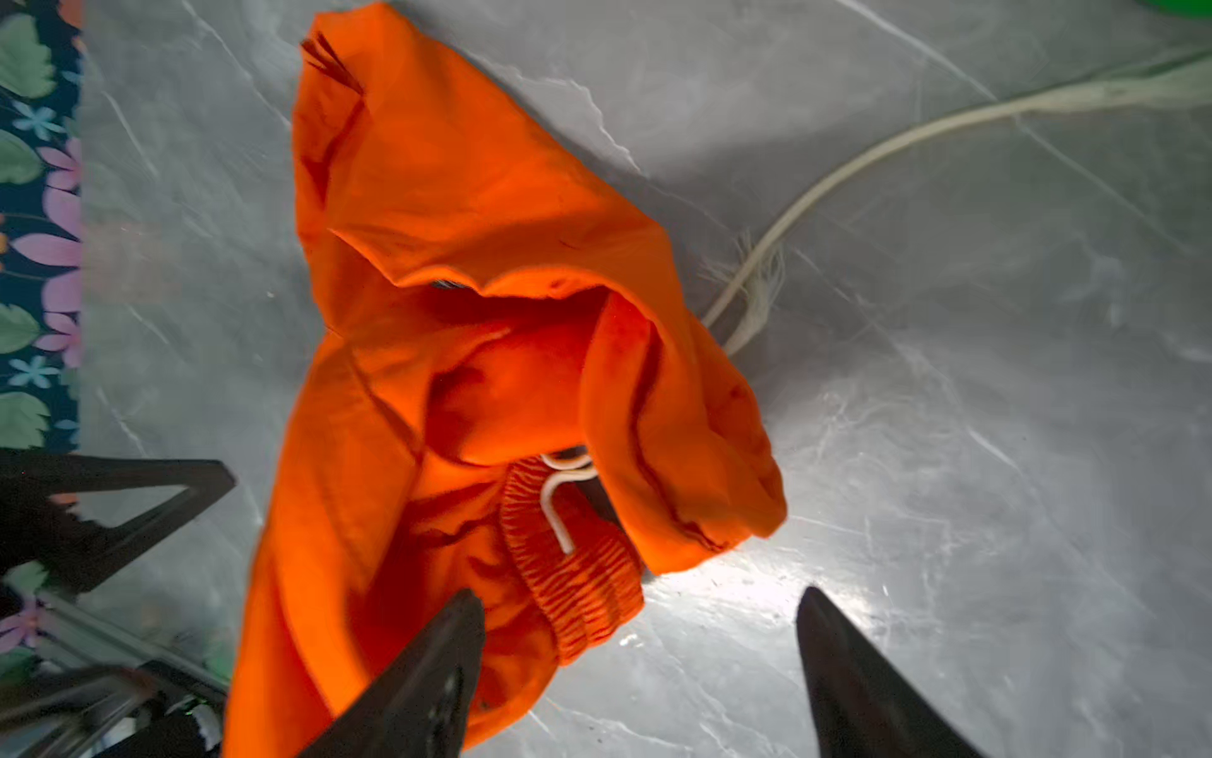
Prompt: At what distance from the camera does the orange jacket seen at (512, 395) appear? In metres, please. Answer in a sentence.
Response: The distance between the lens and the orange jacket seen at (512, 395) is 0.165 meters.

